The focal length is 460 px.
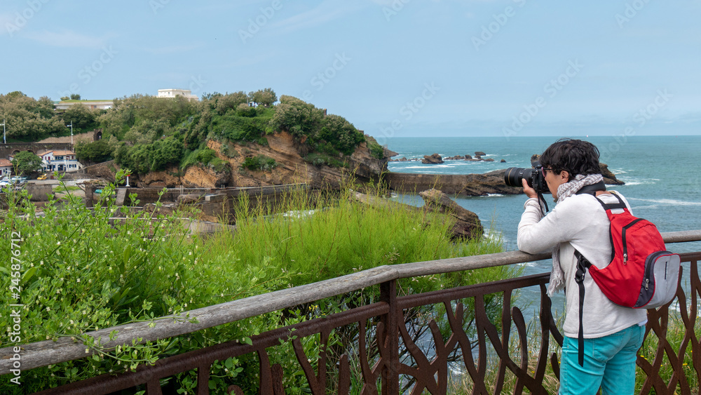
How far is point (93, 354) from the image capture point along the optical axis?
3.36 ft

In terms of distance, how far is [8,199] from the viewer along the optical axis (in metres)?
1.29

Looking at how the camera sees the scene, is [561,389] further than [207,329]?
Yes

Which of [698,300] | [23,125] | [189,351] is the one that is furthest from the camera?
[23,125]

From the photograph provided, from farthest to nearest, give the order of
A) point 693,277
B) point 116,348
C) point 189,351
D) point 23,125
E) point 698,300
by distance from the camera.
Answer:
point 23,125 → point 698,300 → point 693,277 → point 189,351 → point 116,348

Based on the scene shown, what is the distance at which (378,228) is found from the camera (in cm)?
300

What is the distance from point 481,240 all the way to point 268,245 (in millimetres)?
2116

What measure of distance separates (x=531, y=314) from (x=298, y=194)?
10035 mm

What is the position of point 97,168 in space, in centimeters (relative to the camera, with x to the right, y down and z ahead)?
(-2955, -343, 5325)

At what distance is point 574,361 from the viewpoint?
1.83m

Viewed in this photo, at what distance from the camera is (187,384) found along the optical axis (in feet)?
4.41

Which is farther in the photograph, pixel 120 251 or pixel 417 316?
pixel 417 316

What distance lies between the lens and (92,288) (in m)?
1.16

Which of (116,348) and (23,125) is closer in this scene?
(116,348)

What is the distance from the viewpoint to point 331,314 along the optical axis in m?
1.61

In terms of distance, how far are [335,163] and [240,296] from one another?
158ft

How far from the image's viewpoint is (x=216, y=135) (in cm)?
4884

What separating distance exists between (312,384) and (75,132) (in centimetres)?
7864

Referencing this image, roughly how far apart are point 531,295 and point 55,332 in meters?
14.5

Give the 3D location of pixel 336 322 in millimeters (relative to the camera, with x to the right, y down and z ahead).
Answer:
(-49, 426, 1560)

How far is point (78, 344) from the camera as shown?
102 cm

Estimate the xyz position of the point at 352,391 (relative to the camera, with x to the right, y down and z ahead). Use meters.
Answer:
(0.01, 0.96, 2.26)

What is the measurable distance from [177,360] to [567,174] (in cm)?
158
